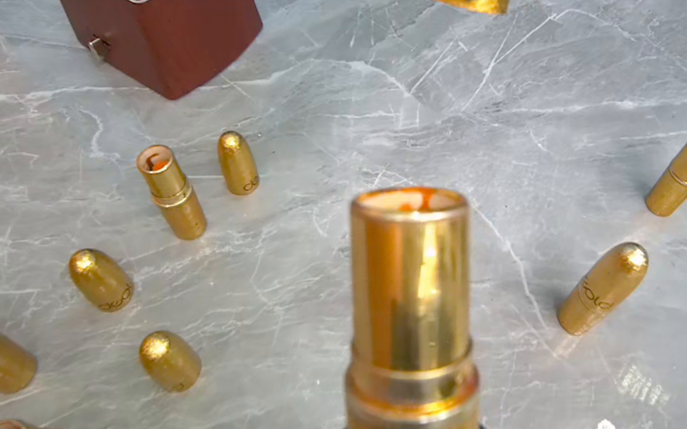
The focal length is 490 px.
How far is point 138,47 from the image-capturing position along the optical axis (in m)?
0.321

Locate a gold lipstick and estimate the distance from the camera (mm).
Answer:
[409, 335], 62 mm

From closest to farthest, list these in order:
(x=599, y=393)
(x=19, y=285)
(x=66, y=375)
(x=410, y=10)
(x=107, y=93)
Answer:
(x=599, y=393), (x=66, y=375), (x=19, y=285), (x=107, y=93), (x=410, y=10)

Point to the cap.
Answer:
[489,2]

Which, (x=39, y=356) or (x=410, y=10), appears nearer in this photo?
(x=39, y=356)

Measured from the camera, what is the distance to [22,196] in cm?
30.9

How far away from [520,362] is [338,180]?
0.143 meters

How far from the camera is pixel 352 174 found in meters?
0.307

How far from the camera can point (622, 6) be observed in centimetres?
38.2

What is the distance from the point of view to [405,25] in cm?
37.6

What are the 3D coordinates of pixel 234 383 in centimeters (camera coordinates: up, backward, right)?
(-7.4, -25.0, -4.9)

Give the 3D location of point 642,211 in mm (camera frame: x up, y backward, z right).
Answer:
(2, -284, 189)

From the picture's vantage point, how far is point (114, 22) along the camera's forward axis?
0.320m

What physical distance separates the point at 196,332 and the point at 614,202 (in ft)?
0.823

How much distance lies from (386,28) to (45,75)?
23.8cm

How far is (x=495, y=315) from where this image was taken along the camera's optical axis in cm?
25.8

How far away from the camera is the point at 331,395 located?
24.4cm

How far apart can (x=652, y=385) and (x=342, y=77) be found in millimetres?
261
